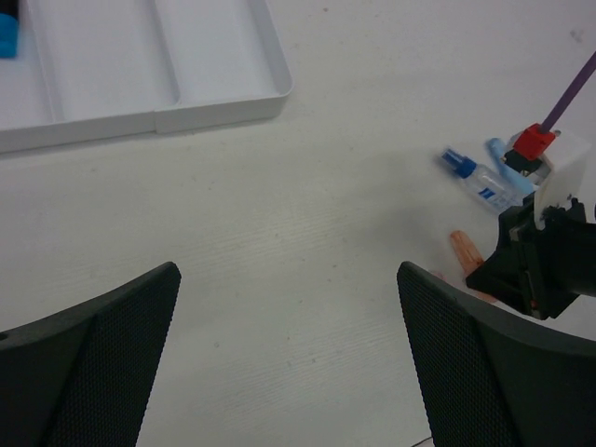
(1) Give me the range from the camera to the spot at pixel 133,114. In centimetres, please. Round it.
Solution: 30
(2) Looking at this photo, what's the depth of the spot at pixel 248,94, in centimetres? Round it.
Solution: 38
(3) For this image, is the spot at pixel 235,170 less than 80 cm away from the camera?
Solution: yes
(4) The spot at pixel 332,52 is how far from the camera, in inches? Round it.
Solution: 17
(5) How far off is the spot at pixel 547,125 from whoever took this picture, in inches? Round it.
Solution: 11
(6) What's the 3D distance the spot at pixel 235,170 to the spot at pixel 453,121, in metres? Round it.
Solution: 0.29
